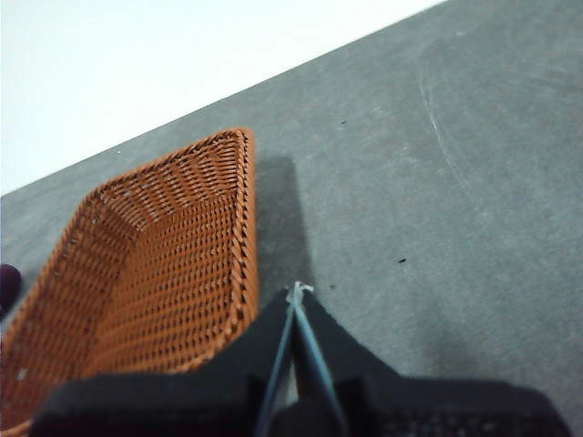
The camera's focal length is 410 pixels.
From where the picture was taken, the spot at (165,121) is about 73.3 cm away.
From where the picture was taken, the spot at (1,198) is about 77.3 cm away.
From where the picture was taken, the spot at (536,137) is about 33.2 cm away.
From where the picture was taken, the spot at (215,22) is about 63.9 cm away.
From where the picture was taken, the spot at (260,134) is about 54.6 cm away.
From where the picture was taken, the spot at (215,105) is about 71.1 cm away.
